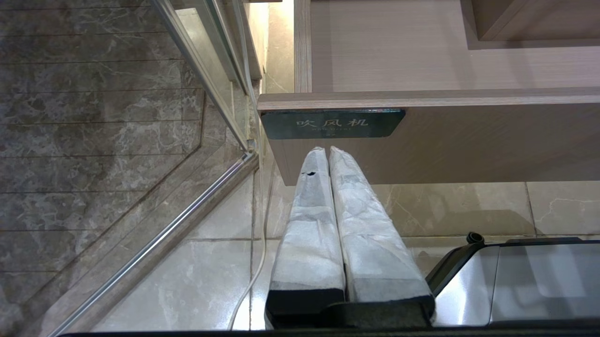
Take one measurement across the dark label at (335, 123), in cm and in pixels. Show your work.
Real size ≈ 9.8 cm
Opposite edges: (263, 125), (399, 122)
Apparent size = sqrt((399 - 263)^2 + (125 - 122)^2) = 136 px
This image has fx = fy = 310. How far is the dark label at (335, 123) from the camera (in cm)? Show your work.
Distance = focal length * real size / apparent size = 310 * 9.8 / 136 = 22.3 cm
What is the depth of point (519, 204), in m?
0.600
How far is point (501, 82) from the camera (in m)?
0.407
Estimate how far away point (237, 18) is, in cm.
47.0
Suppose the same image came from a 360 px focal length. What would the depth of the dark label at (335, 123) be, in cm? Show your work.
Distance = focal length * real size / apparent size = 360 * 9.8 / 136 = 25.9 cm
